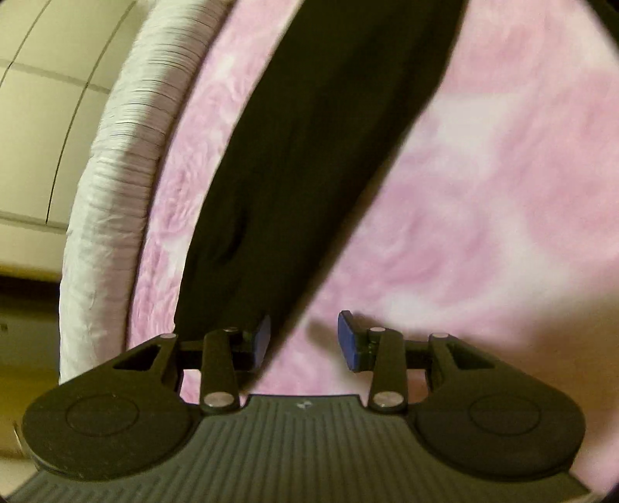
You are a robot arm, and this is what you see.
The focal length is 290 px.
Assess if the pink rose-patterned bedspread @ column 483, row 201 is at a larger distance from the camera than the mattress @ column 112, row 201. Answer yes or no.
no
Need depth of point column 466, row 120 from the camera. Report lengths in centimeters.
12.4 cm
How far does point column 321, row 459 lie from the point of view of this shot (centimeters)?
4.5 cm
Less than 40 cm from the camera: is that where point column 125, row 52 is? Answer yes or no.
no
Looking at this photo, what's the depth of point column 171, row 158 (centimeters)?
37.6 cm
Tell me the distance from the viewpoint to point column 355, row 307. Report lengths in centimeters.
15.7 cm
